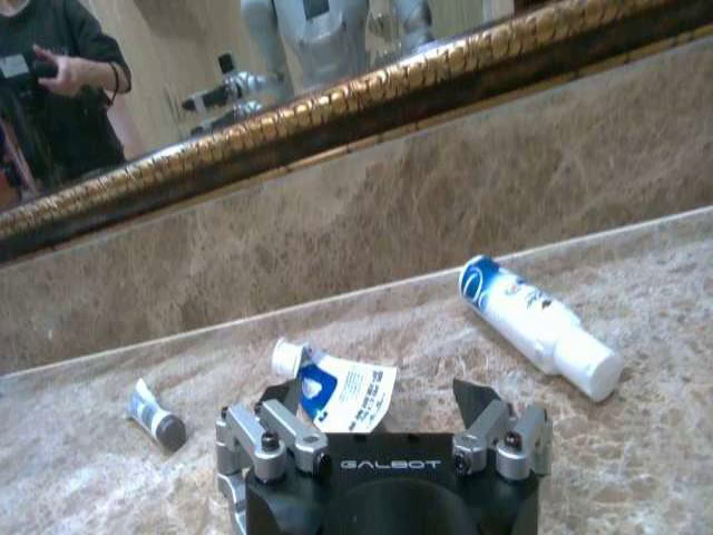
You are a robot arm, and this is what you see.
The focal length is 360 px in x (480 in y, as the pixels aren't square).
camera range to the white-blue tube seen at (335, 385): 311 millimeters
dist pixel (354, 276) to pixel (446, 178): 133 millimeters
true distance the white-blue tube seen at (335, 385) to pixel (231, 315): 222 millimeters
